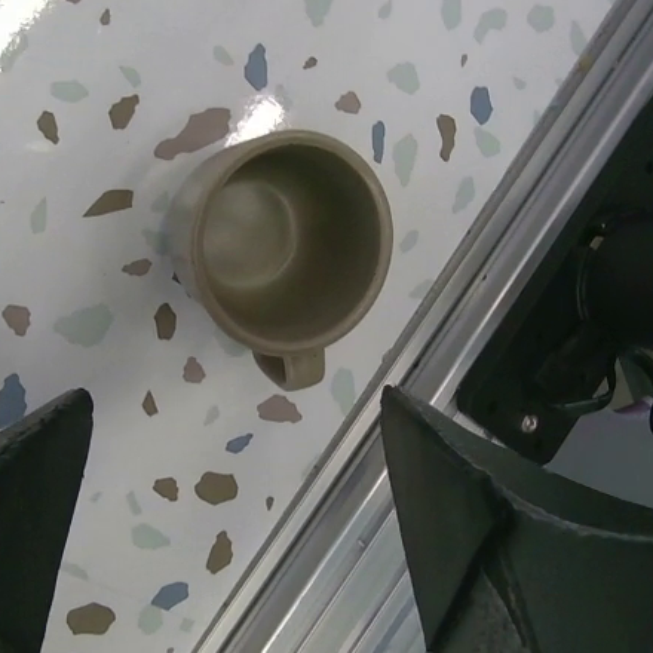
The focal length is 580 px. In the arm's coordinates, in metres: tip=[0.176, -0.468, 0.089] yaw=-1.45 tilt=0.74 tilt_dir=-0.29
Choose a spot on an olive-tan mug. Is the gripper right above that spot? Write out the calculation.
Olive-tan mug: at (281, 221)
Going straight down, the gripper lands at: (175, 332)
Offset right in the picture ≈ 0.038 m
Offset up in the picture ≈ 0.042 m
Picture right, in the arm's axes = (cos(yaw), sin(yaw)) = (cos(-1.45), sin(-1.45)) = (0.121, -0.993)
Picture up, in the arm's axes = (-sin(yaw), cos(yaw)) = (0.993, 0.121)
Move = offset right × picture right + offset up × picture up = 0.038 × (0.121, -0.993) + 0.042 × (0.993, 0.121) = (0.046, -0.033) m
New position = tip + move = (0.176, -0.468) + (0.046, -0.033) = (0.222, -0.501) m
Length of the move = √(0.046² + (-0.033)²) = 0.057 m
Lined up (within 0.02 m)? 0.057 ≥ 0.02, so no
